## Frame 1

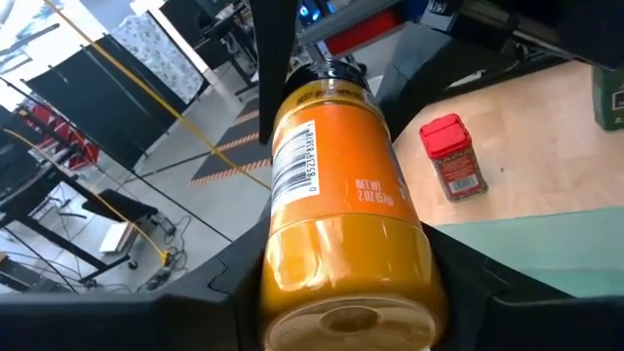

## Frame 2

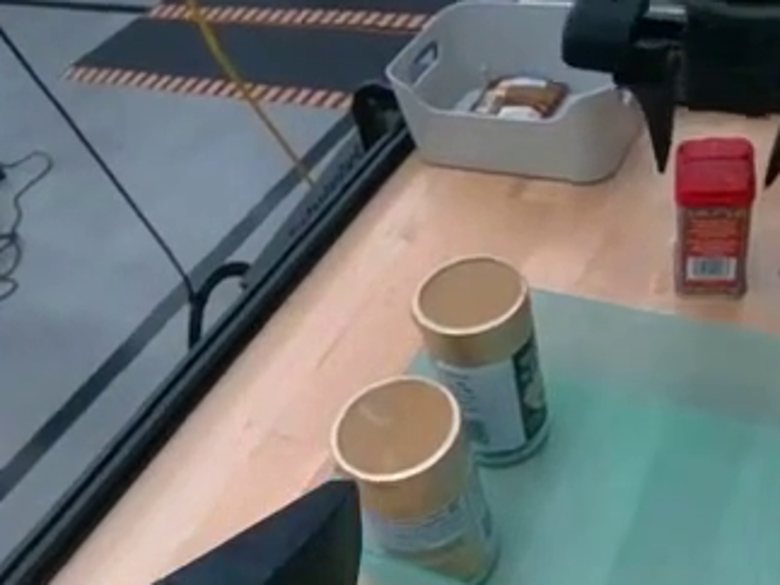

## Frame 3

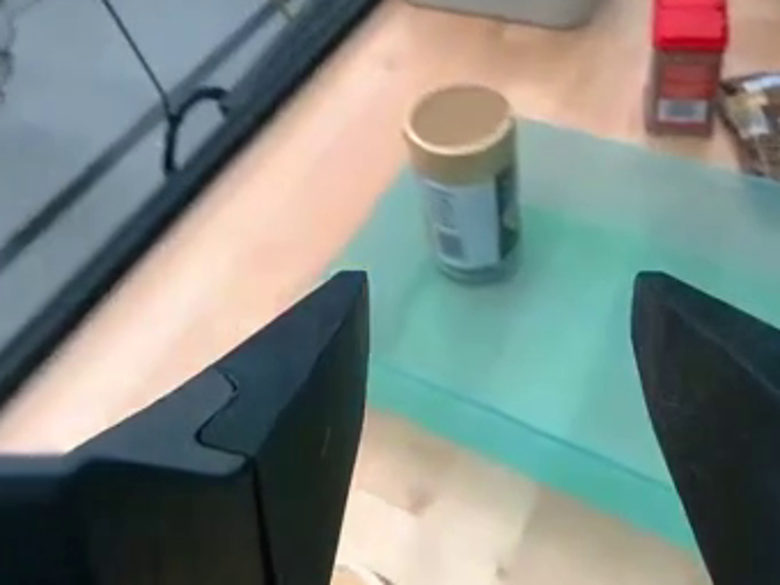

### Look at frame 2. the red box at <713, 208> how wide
~4.3 centimetres

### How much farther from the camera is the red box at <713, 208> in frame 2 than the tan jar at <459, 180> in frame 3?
8.6 centimetres

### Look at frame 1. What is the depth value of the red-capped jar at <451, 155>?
~34.2 centimetres

